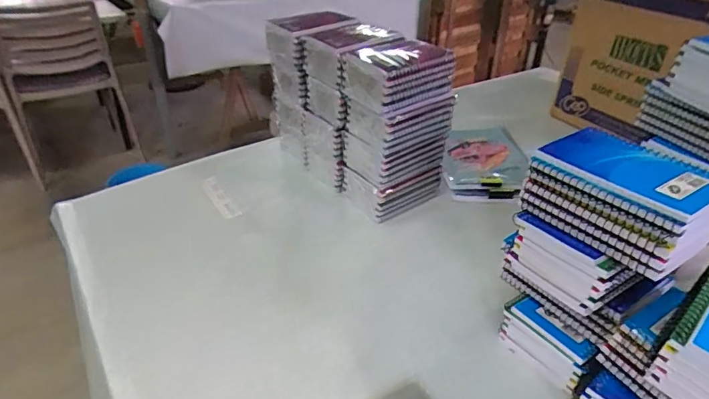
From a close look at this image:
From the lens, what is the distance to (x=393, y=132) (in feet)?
2.030

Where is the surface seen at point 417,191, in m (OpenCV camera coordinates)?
(0.099, -0.012, 0.709)

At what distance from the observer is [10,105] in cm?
225.8

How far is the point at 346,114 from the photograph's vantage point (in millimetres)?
672

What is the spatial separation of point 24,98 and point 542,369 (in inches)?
107.00

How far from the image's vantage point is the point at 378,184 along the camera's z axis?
659mm

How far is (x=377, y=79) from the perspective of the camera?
1.908 ft

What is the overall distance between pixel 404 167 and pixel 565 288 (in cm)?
31.8

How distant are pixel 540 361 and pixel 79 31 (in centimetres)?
267.4

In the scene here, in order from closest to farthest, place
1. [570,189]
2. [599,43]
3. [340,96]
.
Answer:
1. [570,189]
2. [340,96]
3. [599,43]

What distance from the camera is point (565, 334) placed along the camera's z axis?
45.1cm

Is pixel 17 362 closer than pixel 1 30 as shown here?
Yes

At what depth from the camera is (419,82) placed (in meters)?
0.608

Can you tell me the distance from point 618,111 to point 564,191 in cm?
65.0

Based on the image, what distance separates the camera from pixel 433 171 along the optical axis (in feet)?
2.363

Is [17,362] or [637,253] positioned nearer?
[637,253]

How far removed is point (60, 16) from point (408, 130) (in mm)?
2441

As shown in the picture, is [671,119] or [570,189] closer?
[570,189]

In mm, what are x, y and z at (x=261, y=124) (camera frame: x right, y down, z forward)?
(-535, -435, 2627)

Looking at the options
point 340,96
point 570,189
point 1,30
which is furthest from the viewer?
point 1,30

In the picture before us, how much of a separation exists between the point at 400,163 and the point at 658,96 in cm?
32.7

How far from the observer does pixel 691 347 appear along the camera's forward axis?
1.000 ft

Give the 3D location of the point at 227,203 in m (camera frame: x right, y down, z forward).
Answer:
(-0.202, 0.007, 0.720)
